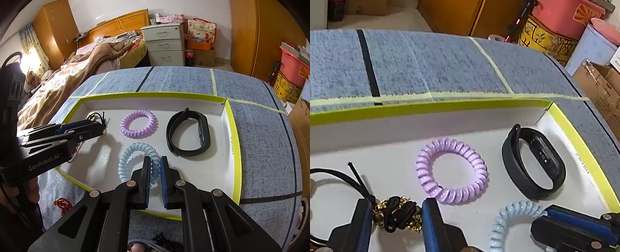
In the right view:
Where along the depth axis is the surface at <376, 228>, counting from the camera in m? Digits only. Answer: 0.127
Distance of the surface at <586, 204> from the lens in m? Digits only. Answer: 0.210
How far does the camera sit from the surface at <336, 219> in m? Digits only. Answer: 0.120
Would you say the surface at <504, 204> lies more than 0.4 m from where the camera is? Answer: no
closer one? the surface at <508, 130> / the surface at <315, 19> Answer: surface at <508, 130>
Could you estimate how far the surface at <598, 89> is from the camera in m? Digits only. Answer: 0.661
